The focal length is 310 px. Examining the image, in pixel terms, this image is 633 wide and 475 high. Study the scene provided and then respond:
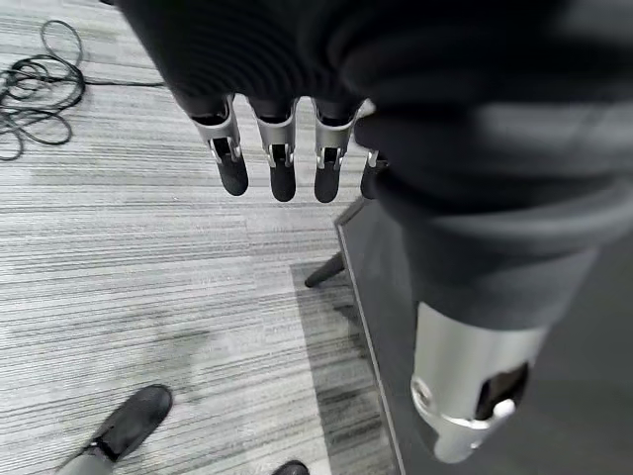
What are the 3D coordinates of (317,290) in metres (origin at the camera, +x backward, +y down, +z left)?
(-0.693, 0.080, 0.013)

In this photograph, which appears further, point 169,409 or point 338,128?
point 169,409

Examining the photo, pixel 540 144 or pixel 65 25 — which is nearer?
pixel 540 144

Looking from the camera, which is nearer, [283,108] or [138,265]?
[283,108]

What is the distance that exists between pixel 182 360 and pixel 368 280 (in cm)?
36.6

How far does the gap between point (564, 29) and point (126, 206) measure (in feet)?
2.317

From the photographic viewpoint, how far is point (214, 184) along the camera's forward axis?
68.1cm

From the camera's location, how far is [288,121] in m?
0.145

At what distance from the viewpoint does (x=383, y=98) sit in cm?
6.2

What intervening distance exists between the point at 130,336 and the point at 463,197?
2.041 ft

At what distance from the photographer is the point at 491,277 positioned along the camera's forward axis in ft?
0.222

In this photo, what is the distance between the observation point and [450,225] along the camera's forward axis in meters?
0.064

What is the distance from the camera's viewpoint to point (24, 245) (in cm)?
53.3

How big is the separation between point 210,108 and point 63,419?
60.3cm

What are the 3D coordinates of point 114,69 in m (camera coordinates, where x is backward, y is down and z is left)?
(-0.674, -0.399, 0.453)

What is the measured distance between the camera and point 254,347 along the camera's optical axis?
605 millimetres

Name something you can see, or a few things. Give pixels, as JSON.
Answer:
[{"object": "shoe", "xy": [123, 425]}]

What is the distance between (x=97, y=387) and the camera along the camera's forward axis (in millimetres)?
506
